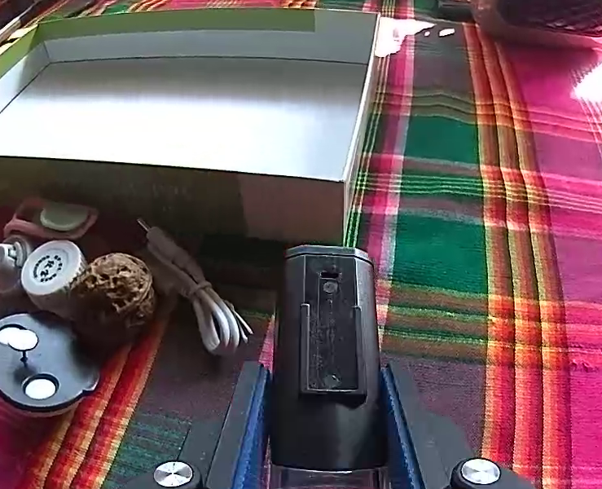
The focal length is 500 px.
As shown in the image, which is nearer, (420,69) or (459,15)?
(420,69)

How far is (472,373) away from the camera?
0.512 ft

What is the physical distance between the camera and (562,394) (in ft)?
0.482

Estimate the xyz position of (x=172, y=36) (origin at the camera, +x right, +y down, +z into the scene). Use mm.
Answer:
(-83, -132, 293)

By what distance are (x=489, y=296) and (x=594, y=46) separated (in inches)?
10.28

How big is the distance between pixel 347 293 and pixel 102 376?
0.319 ft

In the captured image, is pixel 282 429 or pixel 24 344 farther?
pixel 24 344

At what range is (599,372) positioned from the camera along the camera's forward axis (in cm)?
15.0

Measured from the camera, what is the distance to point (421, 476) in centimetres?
7.7

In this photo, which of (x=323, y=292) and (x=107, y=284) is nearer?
(x=323, y=292)

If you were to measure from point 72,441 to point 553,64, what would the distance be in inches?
13.59

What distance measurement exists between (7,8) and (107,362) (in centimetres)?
45.7

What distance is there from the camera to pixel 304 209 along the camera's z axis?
18.1 cm

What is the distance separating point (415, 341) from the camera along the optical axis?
0.545ft

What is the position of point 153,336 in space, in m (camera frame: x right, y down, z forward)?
(-0.053, 0.033, 0.173)

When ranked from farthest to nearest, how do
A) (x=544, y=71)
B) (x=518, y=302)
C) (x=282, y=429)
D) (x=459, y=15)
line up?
(x=459, y=15)
(x=544, y=71)
(x=518, y=302)
(x=282, y=429)

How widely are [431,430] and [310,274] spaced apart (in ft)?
0.169

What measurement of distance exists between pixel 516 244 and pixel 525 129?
3.36 inches

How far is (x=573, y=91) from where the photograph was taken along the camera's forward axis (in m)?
0.271

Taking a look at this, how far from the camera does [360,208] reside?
209 millimetres

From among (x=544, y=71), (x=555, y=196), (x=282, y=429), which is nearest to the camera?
(x=282, y=429)

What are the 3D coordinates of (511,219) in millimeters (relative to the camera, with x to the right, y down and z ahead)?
(89, -11, 200)

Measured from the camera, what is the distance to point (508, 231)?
0.197m
